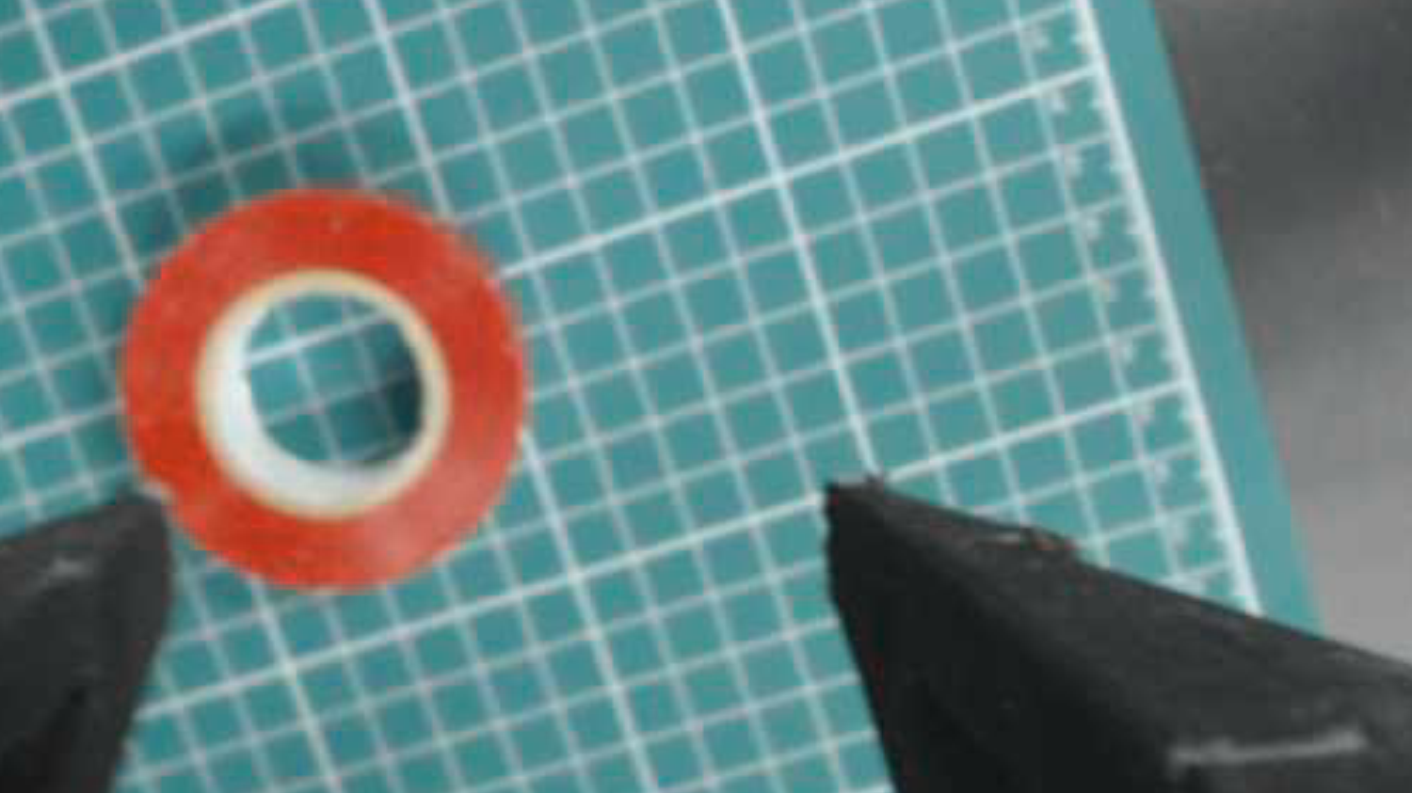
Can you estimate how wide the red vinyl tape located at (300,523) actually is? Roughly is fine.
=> 6 centimetres
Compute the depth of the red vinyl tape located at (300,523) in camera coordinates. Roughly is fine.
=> 27 centimetres
